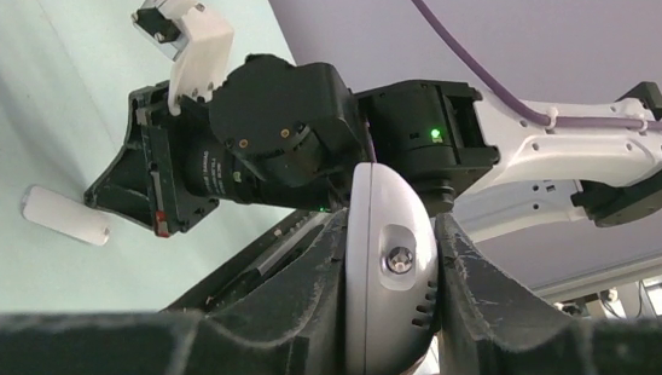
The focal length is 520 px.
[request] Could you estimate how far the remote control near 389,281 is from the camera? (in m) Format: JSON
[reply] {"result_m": 0.100}
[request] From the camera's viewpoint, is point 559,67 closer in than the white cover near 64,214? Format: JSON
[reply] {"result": false}
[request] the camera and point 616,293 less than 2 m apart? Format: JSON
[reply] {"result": true}
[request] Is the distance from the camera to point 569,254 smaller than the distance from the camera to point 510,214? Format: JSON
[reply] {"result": false}
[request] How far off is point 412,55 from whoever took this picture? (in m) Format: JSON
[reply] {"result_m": 0.816}
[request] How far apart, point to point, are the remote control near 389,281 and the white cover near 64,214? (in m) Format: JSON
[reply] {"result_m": 0.369}
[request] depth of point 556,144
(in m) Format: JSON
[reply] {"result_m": 0.351}
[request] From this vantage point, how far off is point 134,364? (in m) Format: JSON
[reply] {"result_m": 0.035}
